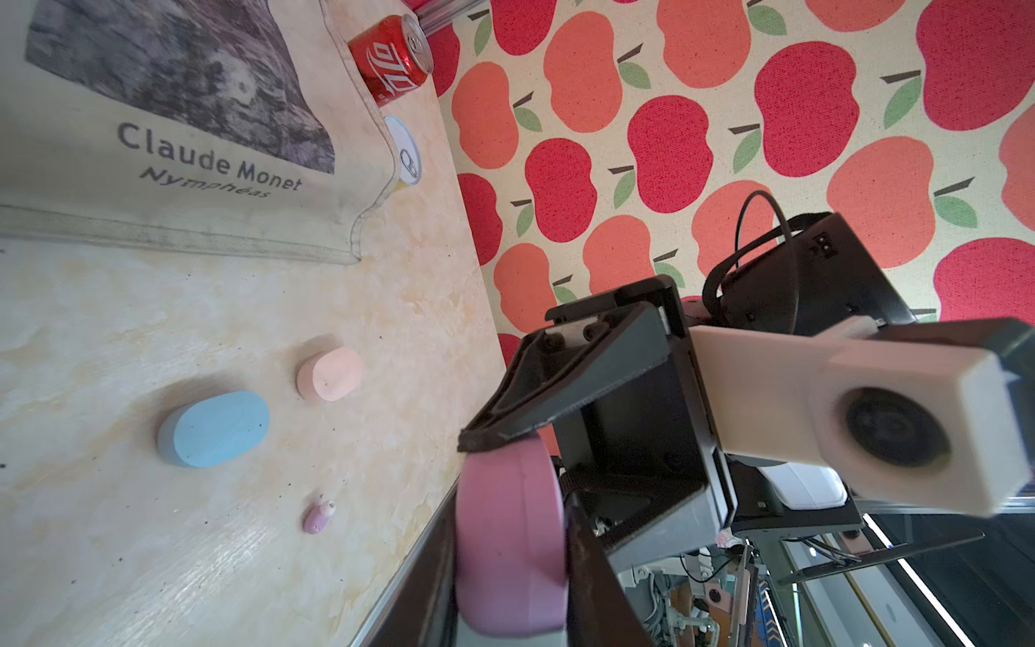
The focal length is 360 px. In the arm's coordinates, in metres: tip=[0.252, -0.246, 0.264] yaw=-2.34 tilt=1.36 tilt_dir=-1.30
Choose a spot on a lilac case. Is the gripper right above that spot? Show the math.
Lilac case: pixel (506, 536)
Where the gripper would land: (46, 534)
Offset right in the image ~ -0.014 m, after correcting for the viewing angle (in raw pixels, the point is right of the landing spot)
Offset up in the image ~ -0.004 m
Image right, in the arm's axes = (cos(yaw), sin(yaw)) = (cos(-2.34), sin(-2.34)) = (-0.696, -0.718)
Image up, in the arm's axes = (-sin(yaw), cos(yaw)) = (0.718, -0.696)
Move = offset right * image right + offset up * image up = -0.014 * (-0.696, -0.718) + (-0.004) * (0.718, -0.696) = (0.007, 0.013) m
Target = tip + move = (0.252, -0.246) + (0.007, 0.013) = (0.259, -0.233) m
Distance to move = sqrt(0.007**2 + 0.013**2) = 0.015 m
Lined up (within 0.02 m)? 0.015 < 0.02, so yes
